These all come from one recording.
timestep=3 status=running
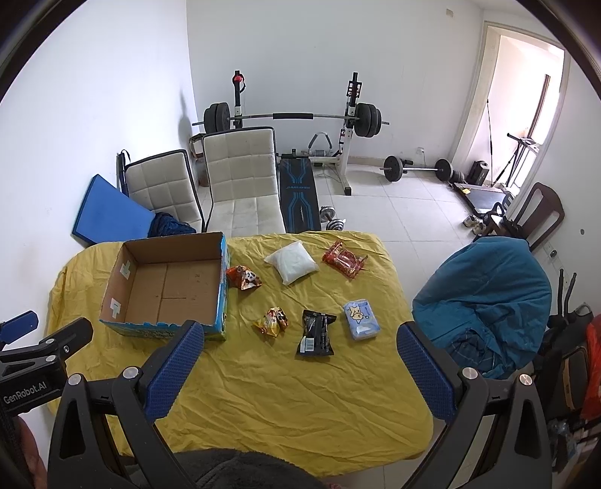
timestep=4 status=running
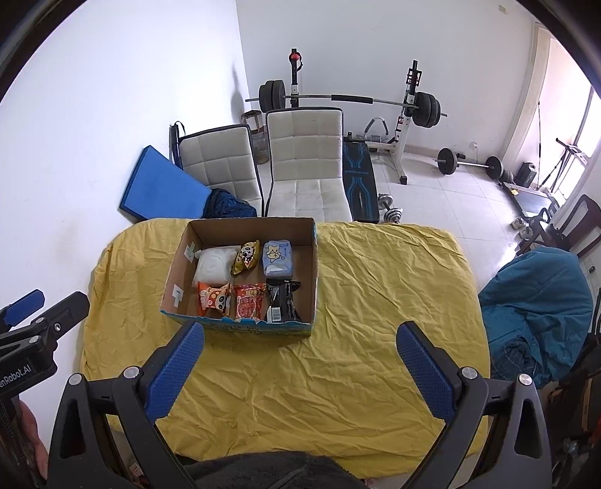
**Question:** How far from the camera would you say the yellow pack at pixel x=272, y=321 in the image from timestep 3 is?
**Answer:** 510 millimetres

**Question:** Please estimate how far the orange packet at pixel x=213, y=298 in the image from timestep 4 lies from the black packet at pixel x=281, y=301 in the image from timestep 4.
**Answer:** 158 millimetres

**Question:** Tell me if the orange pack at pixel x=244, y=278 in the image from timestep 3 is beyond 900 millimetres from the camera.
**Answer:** no

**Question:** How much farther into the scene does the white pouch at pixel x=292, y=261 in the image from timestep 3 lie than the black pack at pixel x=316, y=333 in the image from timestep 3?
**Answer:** 108 millimetres

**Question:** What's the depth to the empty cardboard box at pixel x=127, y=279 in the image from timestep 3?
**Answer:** 555 millimetres

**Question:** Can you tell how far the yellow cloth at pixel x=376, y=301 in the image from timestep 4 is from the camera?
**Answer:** 540 millimetres

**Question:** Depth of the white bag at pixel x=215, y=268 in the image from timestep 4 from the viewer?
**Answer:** 539 millimetres

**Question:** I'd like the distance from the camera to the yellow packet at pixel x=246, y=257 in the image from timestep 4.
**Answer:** 574 millimetres

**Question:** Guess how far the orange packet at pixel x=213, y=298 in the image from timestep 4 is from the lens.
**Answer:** 494 millimetres

